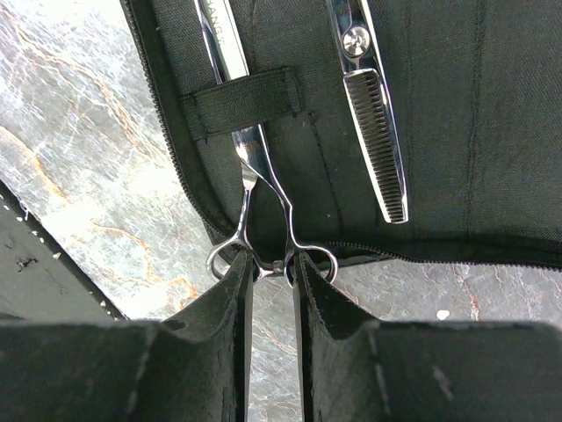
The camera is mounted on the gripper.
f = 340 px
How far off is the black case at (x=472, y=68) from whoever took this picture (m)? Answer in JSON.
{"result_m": 0.120}

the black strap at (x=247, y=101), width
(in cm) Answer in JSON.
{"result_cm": 1.5}

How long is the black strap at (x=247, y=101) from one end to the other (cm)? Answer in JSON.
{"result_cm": 4.0}

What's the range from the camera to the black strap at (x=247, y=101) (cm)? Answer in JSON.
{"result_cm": 11.5}

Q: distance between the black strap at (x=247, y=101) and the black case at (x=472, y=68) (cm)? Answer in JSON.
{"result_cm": 8.1}

